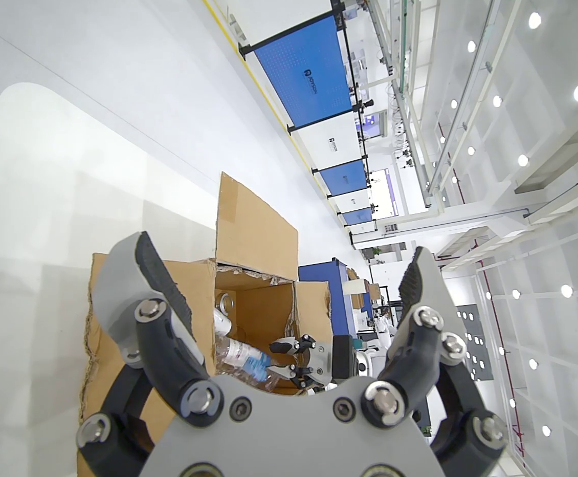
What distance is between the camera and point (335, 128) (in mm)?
3873

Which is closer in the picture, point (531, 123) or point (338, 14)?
point (338, 14)

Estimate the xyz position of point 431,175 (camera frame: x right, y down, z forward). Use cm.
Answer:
(382.6, -167.9, 641.0)

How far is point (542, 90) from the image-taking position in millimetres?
3681

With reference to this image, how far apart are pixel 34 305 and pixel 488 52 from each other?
5.682 m

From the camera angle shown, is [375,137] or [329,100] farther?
[375,137]

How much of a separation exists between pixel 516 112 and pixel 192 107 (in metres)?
6.054

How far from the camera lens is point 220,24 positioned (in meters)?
2.307

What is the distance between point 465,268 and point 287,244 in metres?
8.934

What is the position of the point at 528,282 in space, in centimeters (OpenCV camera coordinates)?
(616.8, 113.7, 588.2)

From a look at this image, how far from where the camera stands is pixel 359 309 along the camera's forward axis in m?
2.671

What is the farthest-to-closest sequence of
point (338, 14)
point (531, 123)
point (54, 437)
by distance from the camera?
point (531, 123) > point (338, 14) > point (54, 437)

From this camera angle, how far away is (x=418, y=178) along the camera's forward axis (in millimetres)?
6508

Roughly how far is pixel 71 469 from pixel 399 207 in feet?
23.523

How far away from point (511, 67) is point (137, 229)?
6521 mm

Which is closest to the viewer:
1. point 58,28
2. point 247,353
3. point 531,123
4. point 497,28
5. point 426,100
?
point 247,353

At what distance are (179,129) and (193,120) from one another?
0.202 m

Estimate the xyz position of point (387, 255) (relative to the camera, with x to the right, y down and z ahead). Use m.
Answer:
(2.881, 0.501, 7.103)

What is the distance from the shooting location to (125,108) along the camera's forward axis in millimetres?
1205

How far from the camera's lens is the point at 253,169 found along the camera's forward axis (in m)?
2.457

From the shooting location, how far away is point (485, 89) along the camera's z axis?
3.999 metres

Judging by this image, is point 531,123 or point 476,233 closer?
point 531,123

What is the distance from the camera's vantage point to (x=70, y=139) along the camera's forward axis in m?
0.309
